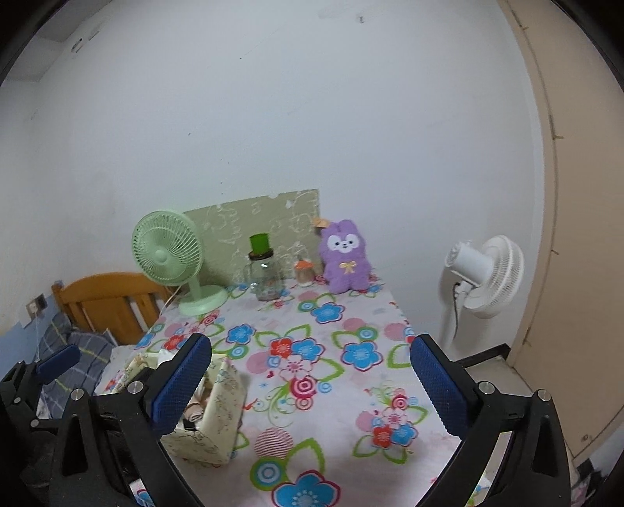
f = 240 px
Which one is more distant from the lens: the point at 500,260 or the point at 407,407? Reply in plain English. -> The point at 500,260 is further.
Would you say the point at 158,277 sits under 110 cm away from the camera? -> yes
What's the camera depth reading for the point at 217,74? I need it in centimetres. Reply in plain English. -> Its depth is about 54.5 cm.
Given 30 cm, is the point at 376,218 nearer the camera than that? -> no
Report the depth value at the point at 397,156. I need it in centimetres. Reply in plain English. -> About 68.1 cm.
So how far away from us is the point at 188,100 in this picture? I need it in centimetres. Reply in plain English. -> It's roughly 57.4 cm from the lens.
